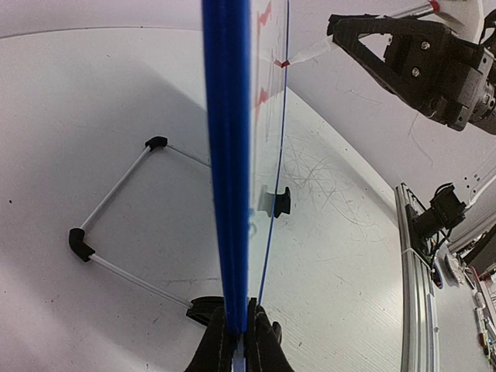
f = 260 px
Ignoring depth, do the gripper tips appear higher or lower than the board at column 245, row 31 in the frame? Lower.
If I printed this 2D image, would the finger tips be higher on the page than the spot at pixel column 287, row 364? Yes.
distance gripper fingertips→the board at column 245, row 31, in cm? Roughly 9.5 cm.
